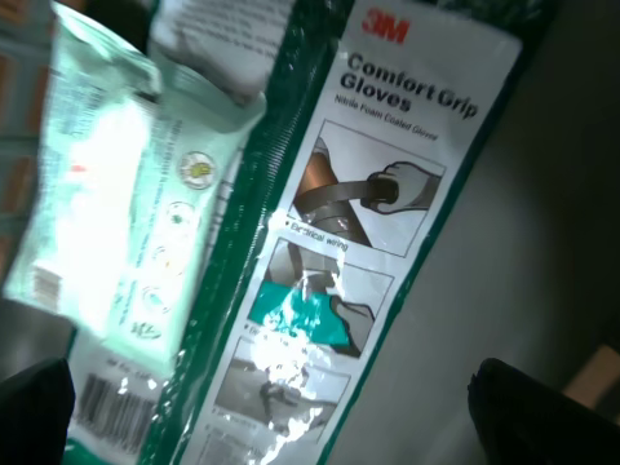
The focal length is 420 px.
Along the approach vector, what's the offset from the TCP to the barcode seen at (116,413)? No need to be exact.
Approx. 0.07 meters
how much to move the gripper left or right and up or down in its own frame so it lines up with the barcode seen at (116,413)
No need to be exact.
Left by 0.07 meters and down by 0.10 meters
